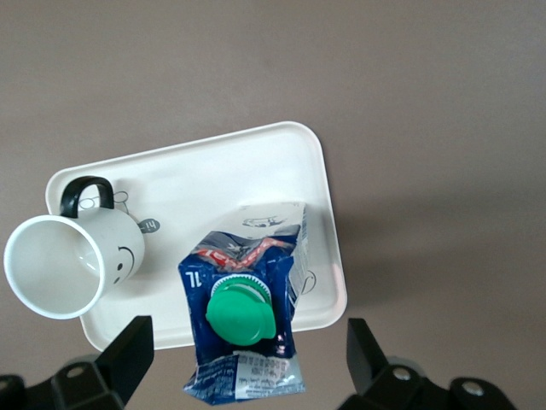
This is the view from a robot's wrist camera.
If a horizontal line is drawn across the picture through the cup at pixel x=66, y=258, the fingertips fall below it.
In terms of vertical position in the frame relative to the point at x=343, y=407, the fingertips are further up.
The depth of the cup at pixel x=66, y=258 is 0.336 m.
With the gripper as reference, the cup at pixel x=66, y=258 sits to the left.
